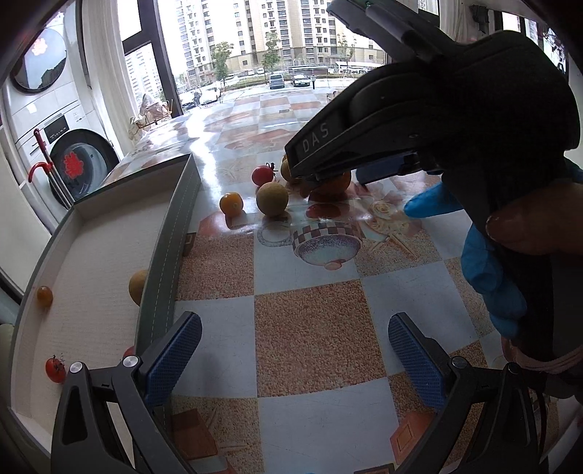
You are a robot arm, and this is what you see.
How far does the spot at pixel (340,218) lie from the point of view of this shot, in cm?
Approx. 17.1 cm.

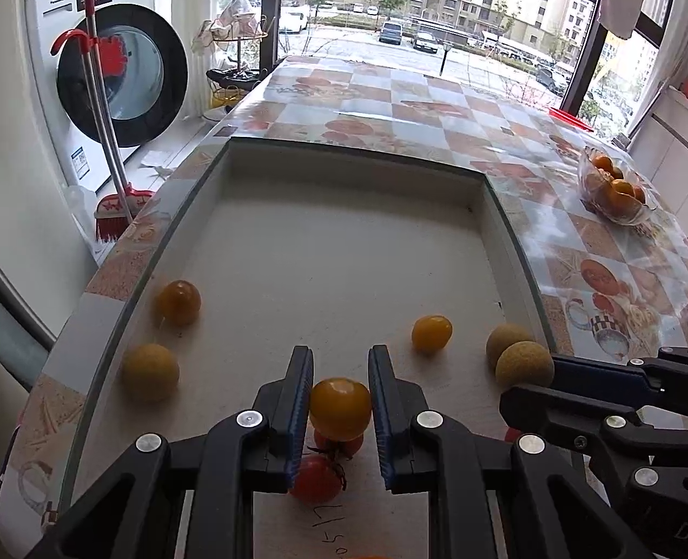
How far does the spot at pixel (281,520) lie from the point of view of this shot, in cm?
Approx. 11.0 cm.

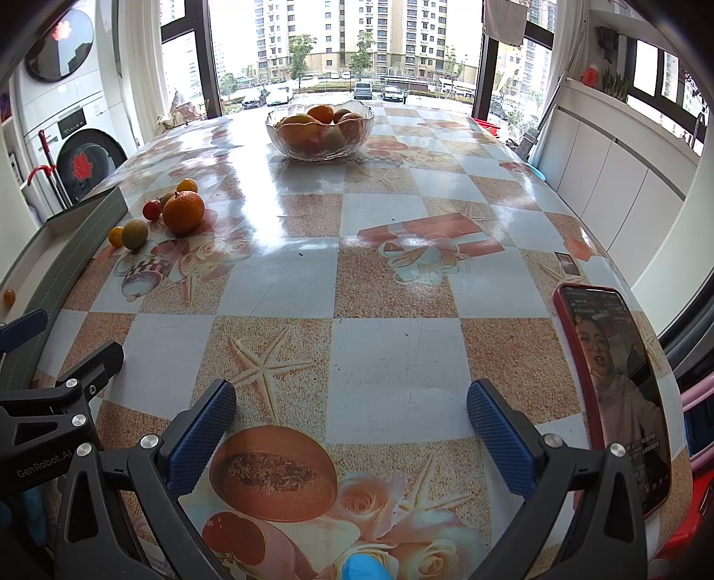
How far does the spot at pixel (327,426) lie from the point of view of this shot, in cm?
Approx. 10.6 cm.

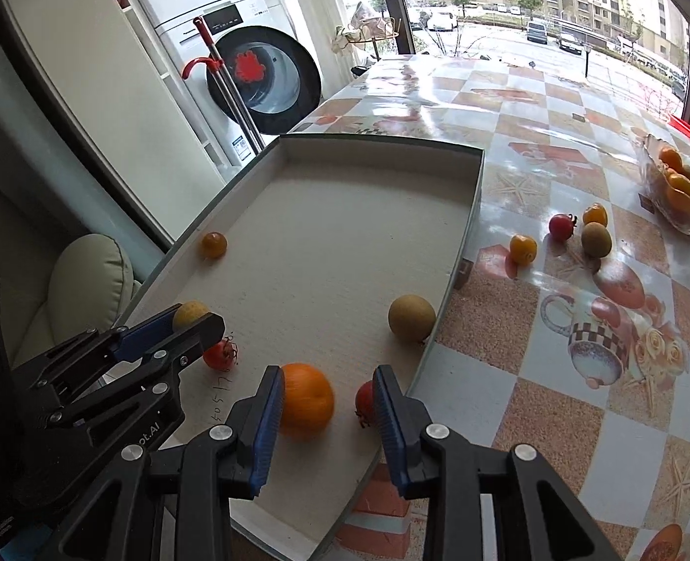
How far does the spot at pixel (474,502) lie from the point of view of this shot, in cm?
Approx. 4.7 cm.

